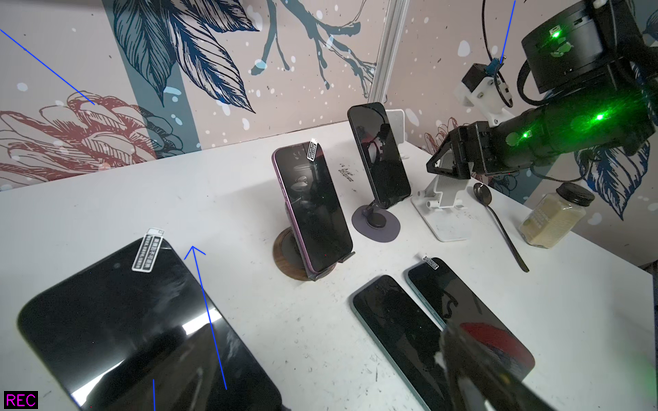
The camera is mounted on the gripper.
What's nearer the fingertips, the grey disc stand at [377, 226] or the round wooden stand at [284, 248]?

the round wooden stand

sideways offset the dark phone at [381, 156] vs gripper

right by 3.3 in

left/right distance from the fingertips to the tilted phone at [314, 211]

left by 0.5 in

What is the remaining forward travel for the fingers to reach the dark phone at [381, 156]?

roughly 10.8 in

